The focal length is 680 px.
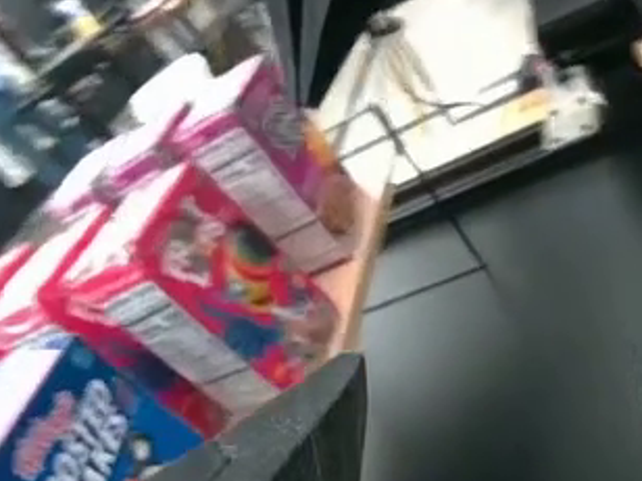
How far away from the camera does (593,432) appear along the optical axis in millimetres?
393

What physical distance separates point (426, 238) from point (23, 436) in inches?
19.26

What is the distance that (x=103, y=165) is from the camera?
463 millimetres

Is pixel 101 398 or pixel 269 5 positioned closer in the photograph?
pixel 101 398

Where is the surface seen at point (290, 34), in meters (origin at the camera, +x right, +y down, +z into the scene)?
(-0.013, -0.097, 0.330)

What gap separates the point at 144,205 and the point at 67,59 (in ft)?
14.555

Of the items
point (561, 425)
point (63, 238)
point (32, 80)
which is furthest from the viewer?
point (32, 80)

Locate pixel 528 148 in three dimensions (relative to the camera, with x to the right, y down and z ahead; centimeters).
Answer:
(20.7, -9.2, 65.5)

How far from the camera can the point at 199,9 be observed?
14.615 feet

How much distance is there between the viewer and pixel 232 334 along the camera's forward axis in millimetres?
322

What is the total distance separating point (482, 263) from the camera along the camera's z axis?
23.12 inches

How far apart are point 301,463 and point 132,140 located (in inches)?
16.32

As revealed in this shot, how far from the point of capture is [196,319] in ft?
1.021

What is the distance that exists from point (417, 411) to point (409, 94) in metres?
0.866

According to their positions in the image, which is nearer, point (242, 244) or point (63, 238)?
point (242, 244)

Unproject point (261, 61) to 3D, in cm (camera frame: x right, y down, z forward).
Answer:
(-3.4, -10.9, 42.7)

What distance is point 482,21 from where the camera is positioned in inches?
132.47

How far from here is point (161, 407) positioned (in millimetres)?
279

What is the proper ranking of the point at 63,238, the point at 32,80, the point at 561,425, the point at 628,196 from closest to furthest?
the point at 63,238, the point at 561,425, the point at 628,196, the point at 32,80

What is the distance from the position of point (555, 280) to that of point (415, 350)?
0.131 m

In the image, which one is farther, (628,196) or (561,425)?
(628,196)

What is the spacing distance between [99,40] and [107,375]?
4424mm

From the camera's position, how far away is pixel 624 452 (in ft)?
1.210
